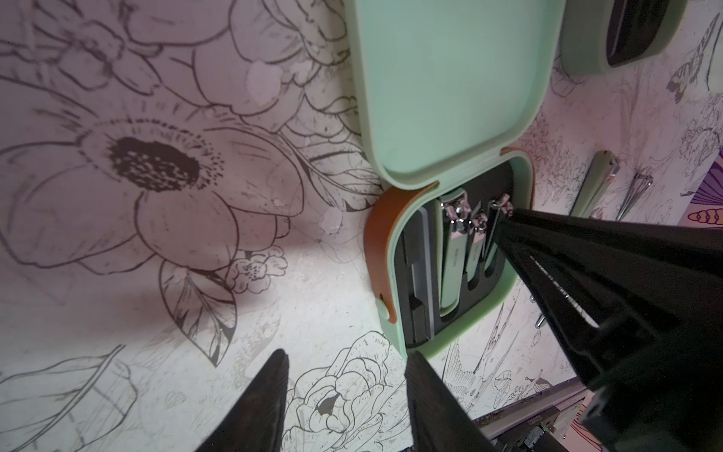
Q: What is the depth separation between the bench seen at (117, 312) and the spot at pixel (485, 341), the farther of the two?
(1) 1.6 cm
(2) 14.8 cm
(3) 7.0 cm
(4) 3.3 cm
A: 2
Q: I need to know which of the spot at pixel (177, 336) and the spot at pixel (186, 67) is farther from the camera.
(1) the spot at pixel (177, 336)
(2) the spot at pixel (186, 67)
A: 1
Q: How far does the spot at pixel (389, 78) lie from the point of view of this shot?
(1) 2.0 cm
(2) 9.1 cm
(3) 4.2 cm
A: 2
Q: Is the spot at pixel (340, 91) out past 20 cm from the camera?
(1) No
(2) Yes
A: 1
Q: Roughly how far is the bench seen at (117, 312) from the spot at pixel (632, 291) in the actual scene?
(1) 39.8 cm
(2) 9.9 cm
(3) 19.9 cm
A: 3
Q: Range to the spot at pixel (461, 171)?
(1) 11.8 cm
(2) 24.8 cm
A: 1
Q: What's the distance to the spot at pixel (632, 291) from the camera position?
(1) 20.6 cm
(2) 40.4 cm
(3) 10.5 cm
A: 3
